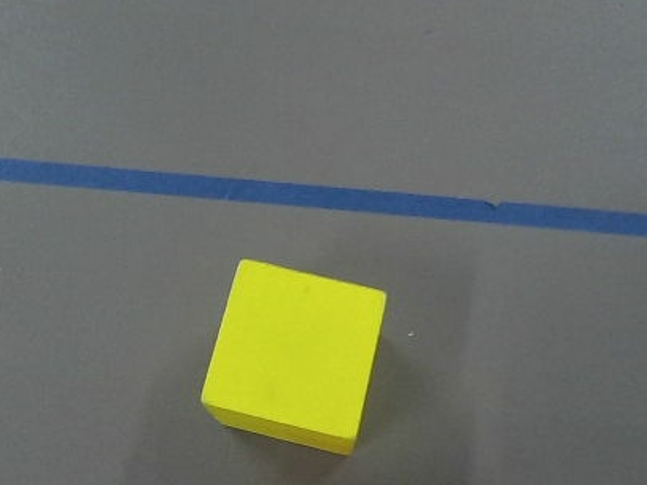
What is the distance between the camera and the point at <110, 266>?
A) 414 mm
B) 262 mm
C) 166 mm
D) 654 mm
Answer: B
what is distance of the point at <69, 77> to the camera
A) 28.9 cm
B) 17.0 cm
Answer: A
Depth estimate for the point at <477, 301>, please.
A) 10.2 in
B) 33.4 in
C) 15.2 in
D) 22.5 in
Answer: A
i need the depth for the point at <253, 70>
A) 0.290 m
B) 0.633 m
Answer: A
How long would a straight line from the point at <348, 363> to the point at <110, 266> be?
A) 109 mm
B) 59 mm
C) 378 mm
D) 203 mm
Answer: A
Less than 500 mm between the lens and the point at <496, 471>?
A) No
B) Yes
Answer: B
